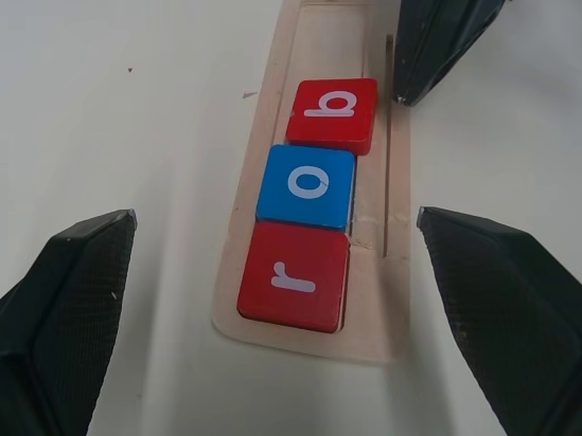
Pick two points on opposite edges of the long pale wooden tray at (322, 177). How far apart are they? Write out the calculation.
Real span ≈ 5.7 cm
Edges: (241, 177), (408, 178)
Span in pixels = √((408 - 241)² + (178 - 177)²) = 167 px
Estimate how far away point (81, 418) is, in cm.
7.1
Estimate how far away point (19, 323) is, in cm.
6.1
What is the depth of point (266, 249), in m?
0.124
